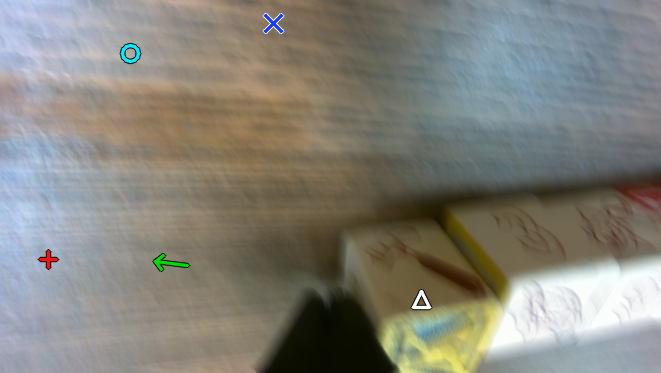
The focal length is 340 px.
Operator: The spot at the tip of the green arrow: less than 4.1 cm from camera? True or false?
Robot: false
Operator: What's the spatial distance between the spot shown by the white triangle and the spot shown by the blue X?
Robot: 6.6 cm
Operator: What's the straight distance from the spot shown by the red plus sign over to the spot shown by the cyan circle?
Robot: 5.5 cm
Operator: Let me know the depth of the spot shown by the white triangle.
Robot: 7.8 cm
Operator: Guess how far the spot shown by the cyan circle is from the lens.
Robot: 6.3 cm
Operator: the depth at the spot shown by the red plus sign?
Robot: 8.2 cm
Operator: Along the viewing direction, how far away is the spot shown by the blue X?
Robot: 6.6 cm
